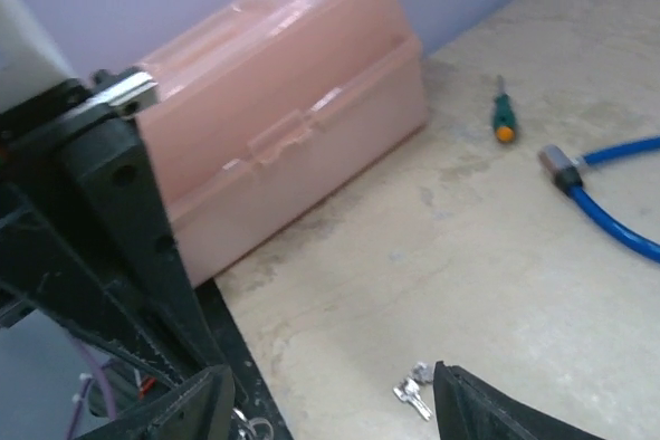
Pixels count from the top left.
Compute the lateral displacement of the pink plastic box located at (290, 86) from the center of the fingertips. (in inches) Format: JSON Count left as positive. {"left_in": 2.0}
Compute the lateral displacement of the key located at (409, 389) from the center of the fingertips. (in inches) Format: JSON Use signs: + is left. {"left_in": -2.3}
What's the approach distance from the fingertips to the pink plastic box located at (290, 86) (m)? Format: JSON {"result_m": 0.420}
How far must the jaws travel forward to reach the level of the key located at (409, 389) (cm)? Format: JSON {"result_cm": 12.3}
